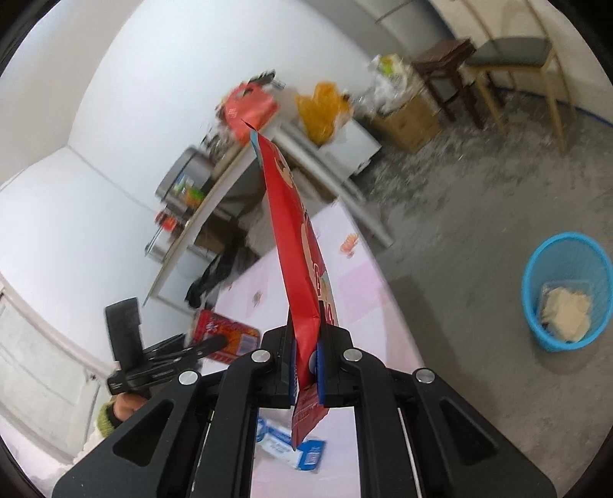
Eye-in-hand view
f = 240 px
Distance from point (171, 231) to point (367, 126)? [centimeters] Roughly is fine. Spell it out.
one hundred thirty-nine centimetres

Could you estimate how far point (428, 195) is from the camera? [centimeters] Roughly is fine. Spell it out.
ninety-six centimetres

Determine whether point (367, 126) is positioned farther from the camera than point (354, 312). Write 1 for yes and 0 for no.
1

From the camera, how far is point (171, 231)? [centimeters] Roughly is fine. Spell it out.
eighty-seven centimetres

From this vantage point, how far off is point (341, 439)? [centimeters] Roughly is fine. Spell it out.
twenty-one centimetres

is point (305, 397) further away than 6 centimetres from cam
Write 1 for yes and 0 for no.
1

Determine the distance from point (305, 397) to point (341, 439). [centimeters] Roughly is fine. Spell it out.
twenty centimetres

